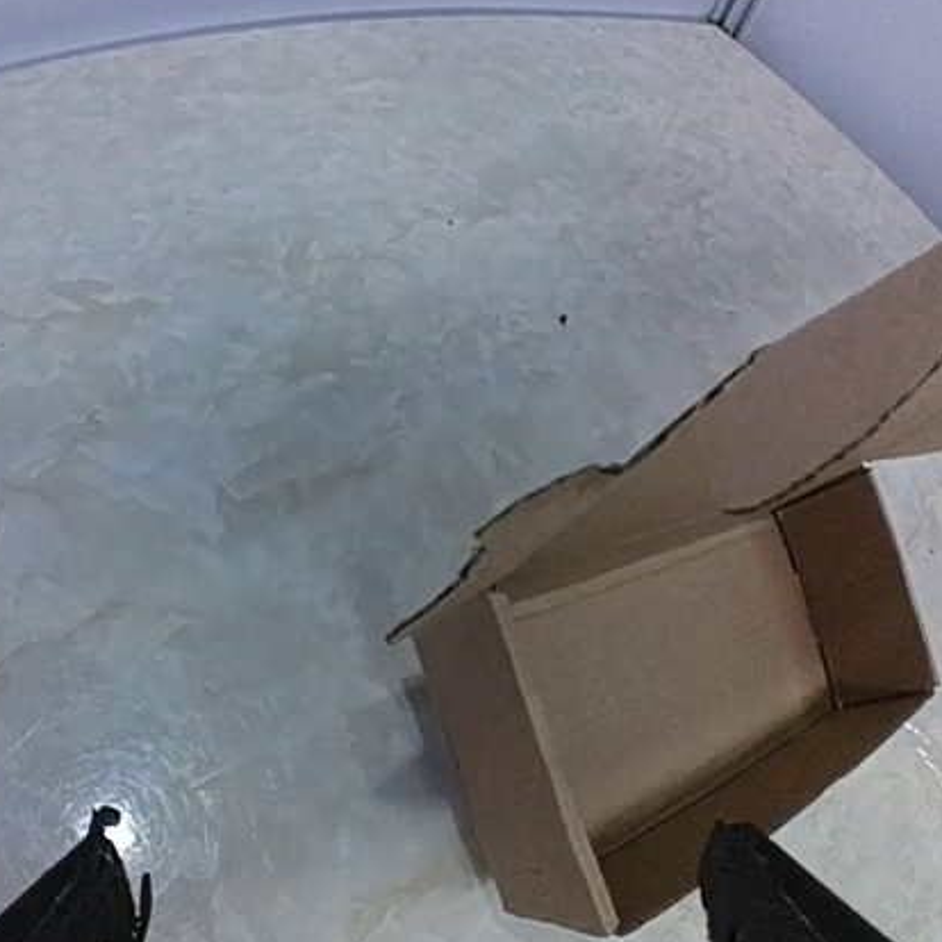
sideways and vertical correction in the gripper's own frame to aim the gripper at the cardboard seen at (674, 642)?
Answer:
94 millimeters to the right / 84 millimeters down.
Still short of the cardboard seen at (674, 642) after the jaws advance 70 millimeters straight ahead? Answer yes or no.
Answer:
Yes.
